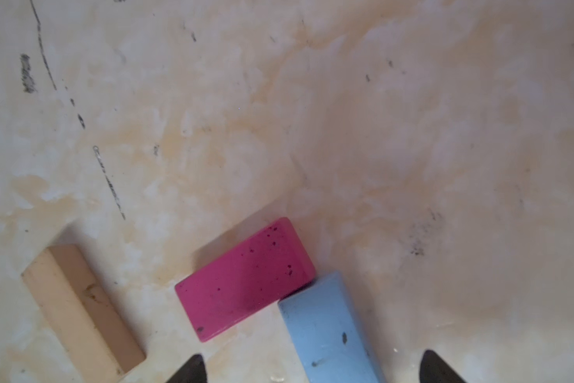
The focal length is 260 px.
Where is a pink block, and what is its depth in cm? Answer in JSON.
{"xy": [267, 267], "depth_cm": 11.5}
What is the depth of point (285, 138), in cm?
12.6
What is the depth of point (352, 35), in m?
0.119
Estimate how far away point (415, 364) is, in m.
0.119
